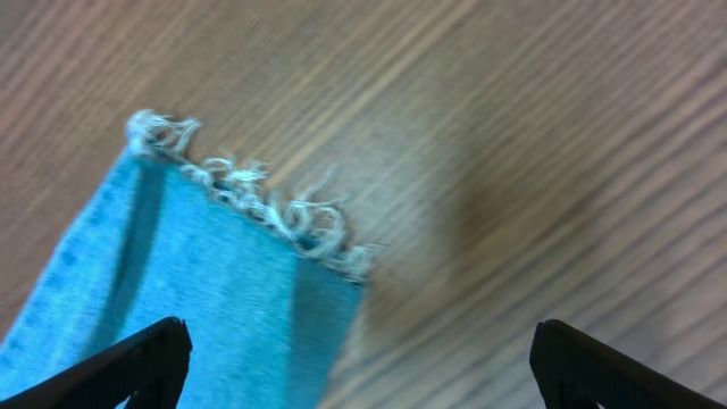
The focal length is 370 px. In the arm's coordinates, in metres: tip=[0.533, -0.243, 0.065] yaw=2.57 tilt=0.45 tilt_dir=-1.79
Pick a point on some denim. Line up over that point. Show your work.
Denim: pixel (163, 256)
Where the gripper would land: (386, 281)
Gap right in the picture ≈ -0.113 m
Gap up in the picture ≈ 0.007 m
Picture right, in the arm's axes = (cos(yaw), sin(yaw)) = (cos(2.57), sin(2.57)) = (-0.841, 0.541)
Picture up, in the arm's axes = (-sin(yaw), cos(yaw)) = (-0.541, -0.841)
Move = gap right · picture right + gap up · picture up = -0.113 · (-0.841, 0.541) + 0.007 · (-0.541, -0.841) = (0.091, -0.067) m
New position = tip + move = (0.533, -0.243) + (0.091, -0.067) = (0.624, -0.310) m
Distance to move = √(0.091² + (-0.067)²) = 0.113 m
Already lined up (within 0.02 m)? 0.113 ≥ 0.02, so no
